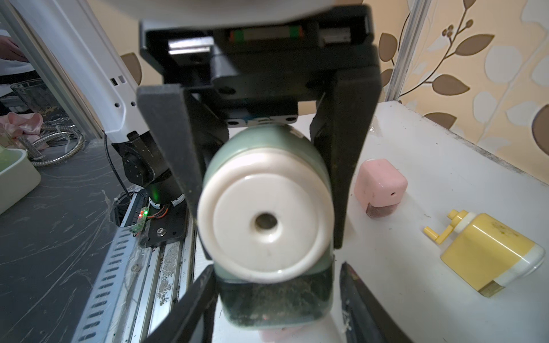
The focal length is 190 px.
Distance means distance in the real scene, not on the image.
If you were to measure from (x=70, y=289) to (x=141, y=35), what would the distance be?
37.7 cm

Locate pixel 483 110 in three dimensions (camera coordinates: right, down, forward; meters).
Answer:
(0.520, -0.138, 0.487)

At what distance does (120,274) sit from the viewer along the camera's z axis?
0.288 meters

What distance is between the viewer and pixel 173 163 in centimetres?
8.9

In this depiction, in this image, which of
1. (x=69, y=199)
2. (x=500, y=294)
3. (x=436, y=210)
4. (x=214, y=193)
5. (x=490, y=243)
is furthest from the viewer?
(x=69, y=199)

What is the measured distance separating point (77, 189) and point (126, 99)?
0.316 metres

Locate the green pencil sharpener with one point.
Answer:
(264, 219)

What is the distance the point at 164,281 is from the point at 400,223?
1.290ft

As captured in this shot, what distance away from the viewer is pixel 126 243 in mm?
327

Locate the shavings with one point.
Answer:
(261, 292)

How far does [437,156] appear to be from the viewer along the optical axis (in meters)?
0.478

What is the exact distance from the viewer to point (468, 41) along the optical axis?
1.644 ft

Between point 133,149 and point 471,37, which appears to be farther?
point 471,37

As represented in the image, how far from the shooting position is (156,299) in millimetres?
266

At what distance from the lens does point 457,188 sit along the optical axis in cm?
39.6

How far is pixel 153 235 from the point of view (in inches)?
12.81

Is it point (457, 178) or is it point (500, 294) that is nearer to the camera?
point (500, 294)

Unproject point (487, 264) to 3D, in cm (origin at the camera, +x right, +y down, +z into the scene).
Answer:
(26.1, 11.2, 24.0)

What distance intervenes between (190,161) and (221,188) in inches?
1.12
